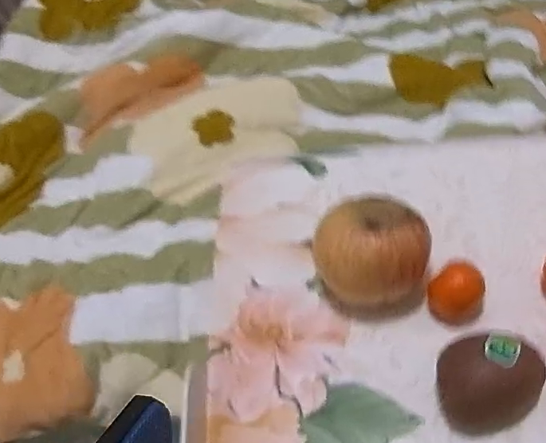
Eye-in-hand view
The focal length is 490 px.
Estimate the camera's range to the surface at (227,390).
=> 0.286 meters
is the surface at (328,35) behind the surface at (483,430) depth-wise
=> Yes
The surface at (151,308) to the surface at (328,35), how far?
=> 0.612 meters
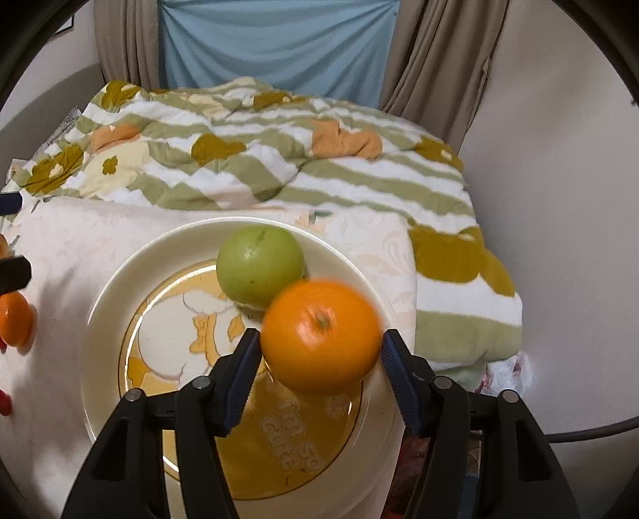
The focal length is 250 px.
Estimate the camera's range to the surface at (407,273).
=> 0.181 meters
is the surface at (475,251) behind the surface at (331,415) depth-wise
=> Yes
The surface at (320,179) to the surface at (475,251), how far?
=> 0.385 meters
